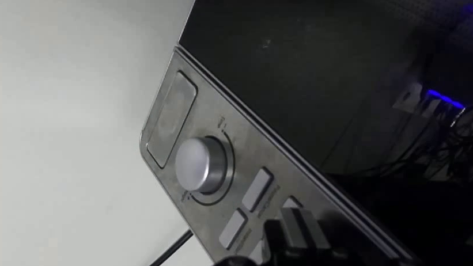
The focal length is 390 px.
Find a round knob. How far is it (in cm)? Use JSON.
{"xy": [200, 164], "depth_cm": 21.1}
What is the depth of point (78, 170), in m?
0.289
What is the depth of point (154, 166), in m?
0.263
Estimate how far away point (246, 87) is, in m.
0.202
